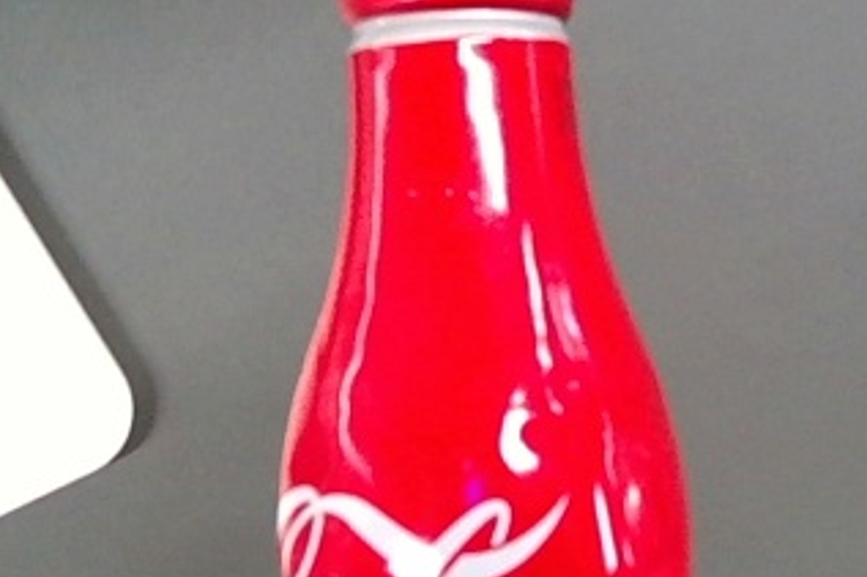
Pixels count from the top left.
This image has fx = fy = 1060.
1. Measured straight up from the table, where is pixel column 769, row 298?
around 0 mm
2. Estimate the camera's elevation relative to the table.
around 490 mm
